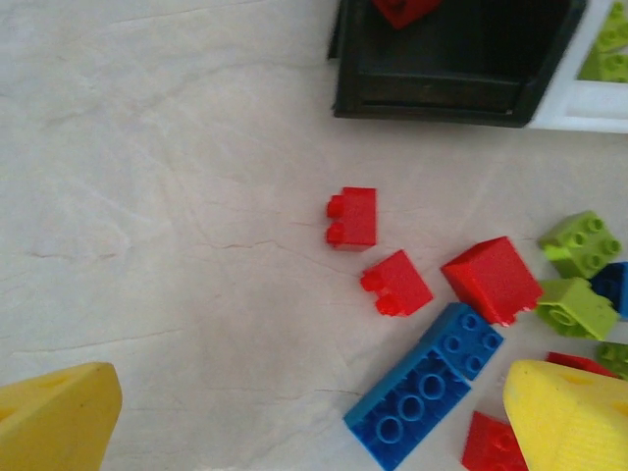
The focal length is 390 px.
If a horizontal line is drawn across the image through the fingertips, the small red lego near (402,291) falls above it.
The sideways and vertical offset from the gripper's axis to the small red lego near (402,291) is 49 mm to the right and 43 mm down.
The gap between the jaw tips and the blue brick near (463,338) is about 151 mm.
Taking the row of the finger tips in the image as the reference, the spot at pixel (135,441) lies below it.
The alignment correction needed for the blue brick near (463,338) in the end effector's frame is 86 mm to the right and 73 mm down.
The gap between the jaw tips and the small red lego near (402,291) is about 122 mm.
